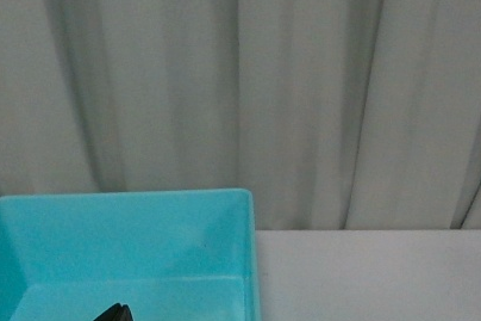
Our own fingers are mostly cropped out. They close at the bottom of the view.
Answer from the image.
Q1. Which side of the fingers is the teal bin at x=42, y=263 on, and how far over? I need it in cm. No need to be exact.
A1. left by 24

Q2. What's the depth to the teal bin? I need it in cm. No need to be exact. Digits only.
A2. 47

